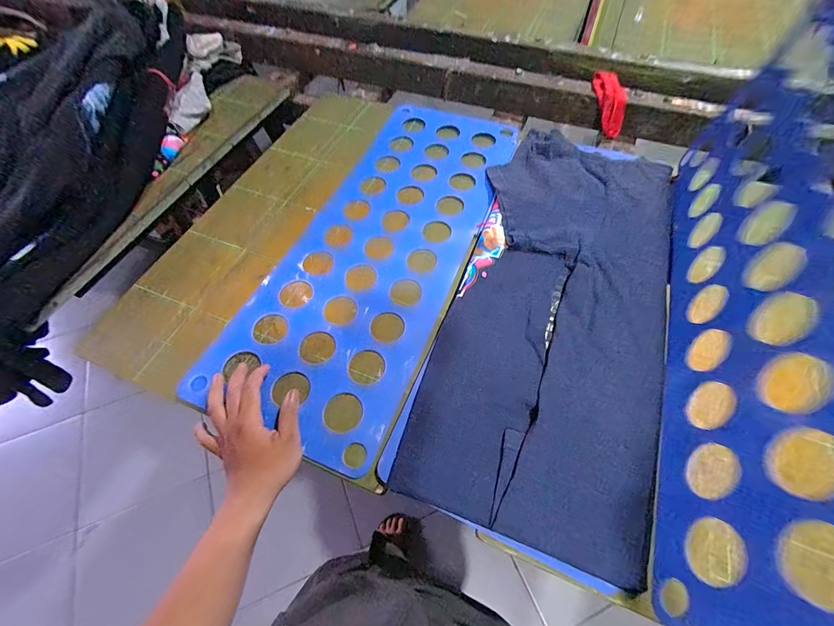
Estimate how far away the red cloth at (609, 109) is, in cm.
60.6
